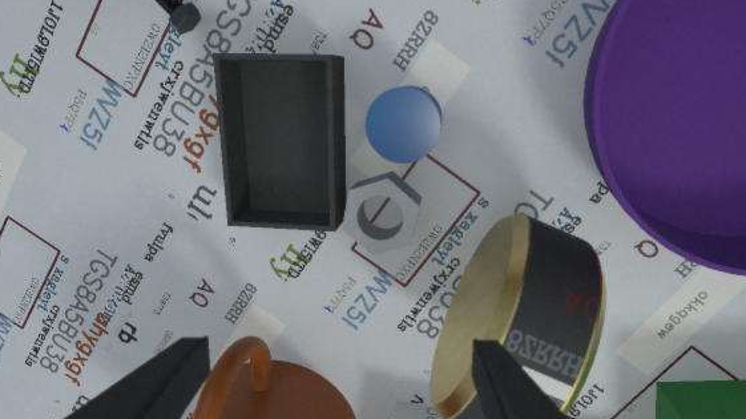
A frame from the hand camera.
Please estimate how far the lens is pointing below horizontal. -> 71°
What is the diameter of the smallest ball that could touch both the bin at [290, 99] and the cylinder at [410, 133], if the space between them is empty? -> 1.5 centimeters
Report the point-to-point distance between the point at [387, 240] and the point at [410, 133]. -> 5.2 centimeters
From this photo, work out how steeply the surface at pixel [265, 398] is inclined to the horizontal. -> 90°
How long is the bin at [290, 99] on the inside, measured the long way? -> 7.0 centimeters
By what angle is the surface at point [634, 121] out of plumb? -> 90°
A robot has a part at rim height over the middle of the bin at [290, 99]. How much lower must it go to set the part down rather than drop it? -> 2.0 centimeters
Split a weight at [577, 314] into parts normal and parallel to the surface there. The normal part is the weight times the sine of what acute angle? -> 51°
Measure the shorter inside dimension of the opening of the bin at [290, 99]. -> 4.5 centimeters
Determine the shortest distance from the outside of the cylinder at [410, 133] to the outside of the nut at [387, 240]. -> 1.0 centimeters
